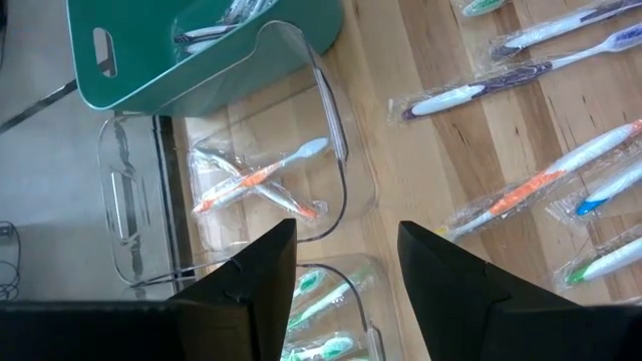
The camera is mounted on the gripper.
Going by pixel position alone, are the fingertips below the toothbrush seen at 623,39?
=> Yes.
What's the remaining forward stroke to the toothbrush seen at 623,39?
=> I'd say 15.4 centimetres.
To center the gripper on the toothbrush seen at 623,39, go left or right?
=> Right.
